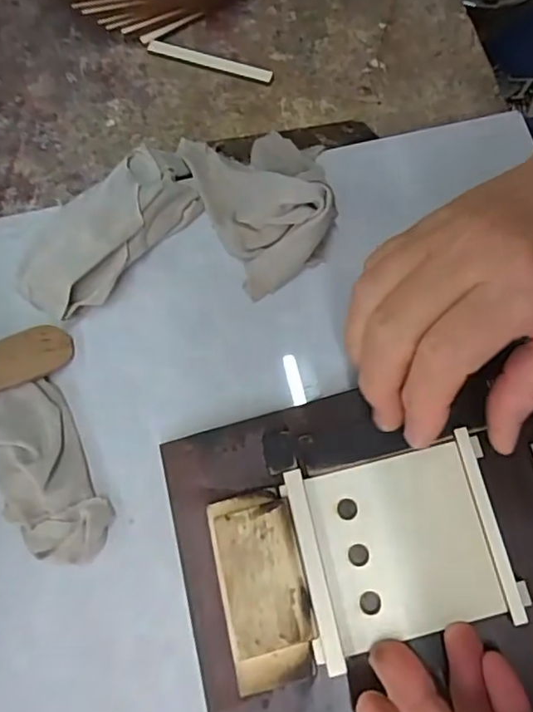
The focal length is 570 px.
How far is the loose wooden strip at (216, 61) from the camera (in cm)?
35.6
